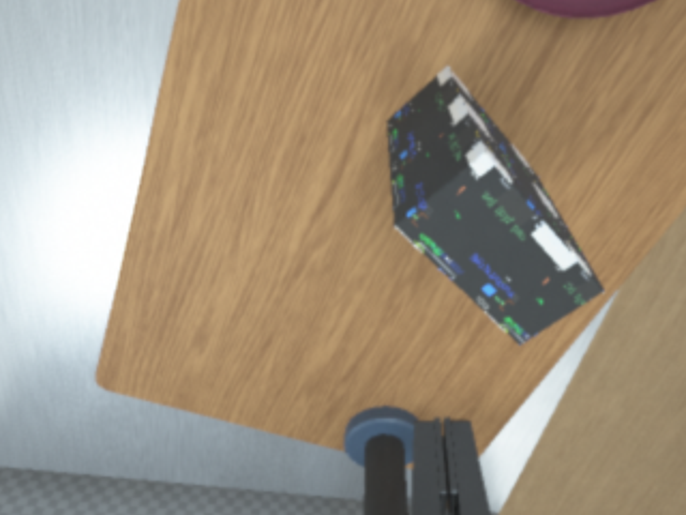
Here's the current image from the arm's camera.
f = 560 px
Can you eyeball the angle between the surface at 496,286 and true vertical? 90 degrees
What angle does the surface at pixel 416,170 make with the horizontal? 90 degrees
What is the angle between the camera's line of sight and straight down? 33 degrees
